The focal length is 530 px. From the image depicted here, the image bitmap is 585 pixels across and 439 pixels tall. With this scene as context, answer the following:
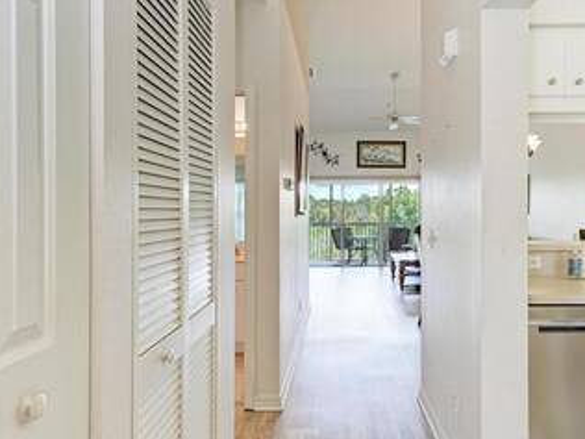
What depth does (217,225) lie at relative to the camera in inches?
77.6

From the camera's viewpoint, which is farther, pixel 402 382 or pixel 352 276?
pixel 352 276

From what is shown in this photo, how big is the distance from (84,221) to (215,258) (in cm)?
96

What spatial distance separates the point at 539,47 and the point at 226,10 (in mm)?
1807

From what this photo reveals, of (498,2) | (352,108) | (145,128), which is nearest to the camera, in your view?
(145,128)

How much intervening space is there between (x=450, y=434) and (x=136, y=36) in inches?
90.3

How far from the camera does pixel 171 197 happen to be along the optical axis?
148cm

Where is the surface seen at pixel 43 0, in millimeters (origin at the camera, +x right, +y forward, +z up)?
(-405, 904, 360)

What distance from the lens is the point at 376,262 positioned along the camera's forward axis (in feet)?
40.1

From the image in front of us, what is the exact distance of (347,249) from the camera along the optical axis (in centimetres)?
1224

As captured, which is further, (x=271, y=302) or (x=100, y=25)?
(x=271, y=302)

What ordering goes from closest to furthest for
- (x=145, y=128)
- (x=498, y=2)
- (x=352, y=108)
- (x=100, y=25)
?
(x=100, y=25), (x=145, y=128), (x=498, y=2), (x=352, y=108)

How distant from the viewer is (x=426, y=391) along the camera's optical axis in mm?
3276

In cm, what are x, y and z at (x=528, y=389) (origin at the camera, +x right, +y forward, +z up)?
(101, 218, -73)

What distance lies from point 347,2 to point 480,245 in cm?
436

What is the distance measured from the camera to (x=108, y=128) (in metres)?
1.07

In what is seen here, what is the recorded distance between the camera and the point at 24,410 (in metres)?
0.84

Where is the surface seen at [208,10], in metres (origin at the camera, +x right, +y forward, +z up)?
(-0.28, 1.80, 0.70)

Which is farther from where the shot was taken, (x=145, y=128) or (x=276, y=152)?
(x=276, y=152)

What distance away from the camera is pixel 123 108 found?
3.75ft

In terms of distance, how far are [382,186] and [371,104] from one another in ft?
8.71

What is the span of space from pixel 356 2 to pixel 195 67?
448 cm

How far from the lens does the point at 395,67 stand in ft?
25.2
